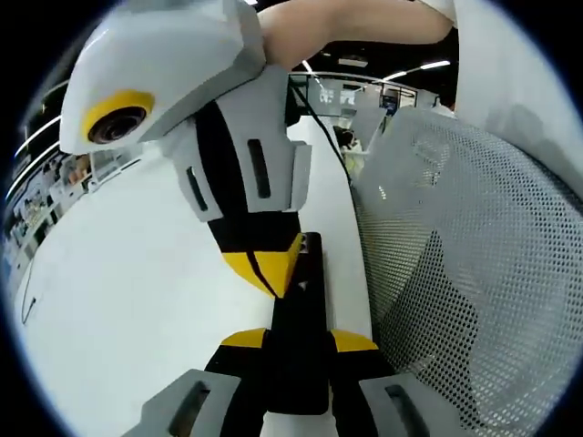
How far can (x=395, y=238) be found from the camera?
18.6 centimetres

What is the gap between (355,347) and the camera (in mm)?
77

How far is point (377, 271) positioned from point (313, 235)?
0.078 m

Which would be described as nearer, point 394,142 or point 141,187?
point 394,142

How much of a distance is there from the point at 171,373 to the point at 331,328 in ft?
0.424

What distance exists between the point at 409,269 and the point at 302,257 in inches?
3.98

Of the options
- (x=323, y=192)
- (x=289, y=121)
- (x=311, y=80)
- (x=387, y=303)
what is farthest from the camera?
(x=311, y=80)

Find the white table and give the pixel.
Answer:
[127, 300]

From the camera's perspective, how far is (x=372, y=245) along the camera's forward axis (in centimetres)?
20.9

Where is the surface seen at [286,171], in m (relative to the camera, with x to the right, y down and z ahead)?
(-0.006, -0.025, 0.074)

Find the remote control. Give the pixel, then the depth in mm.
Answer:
(295, 339), 100 mm

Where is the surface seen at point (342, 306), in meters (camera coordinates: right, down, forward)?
(0.033, 0.057, 0.144)

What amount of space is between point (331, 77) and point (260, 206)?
5739 mm

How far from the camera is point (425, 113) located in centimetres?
17.0

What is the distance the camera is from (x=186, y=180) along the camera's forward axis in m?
0.088

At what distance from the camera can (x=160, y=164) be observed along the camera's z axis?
1.638 ft

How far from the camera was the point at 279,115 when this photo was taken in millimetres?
61

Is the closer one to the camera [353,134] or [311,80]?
[353,134]

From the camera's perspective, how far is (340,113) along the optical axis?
448.9 centimetres
